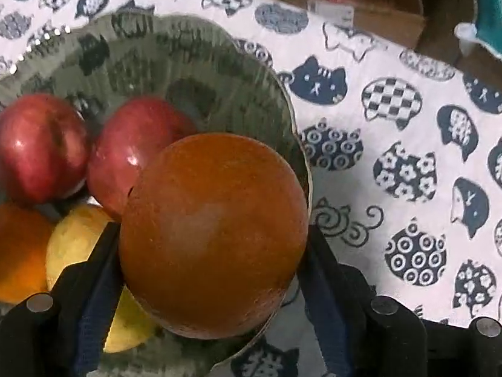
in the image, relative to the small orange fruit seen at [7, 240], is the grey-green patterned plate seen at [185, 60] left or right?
Right
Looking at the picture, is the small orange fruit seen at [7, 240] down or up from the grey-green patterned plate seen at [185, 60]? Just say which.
Down
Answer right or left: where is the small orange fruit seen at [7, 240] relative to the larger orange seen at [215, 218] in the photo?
Left
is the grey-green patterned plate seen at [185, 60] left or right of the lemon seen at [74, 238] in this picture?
Right
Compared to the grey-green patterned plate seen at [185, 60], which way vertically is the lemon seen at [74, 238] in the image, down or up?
Down
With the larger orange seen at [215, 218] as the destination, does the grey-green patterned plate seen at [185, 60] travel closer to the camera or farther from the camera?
Closer
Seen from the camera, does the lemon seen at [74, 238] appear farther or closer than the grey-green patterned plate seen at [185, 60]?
Closer
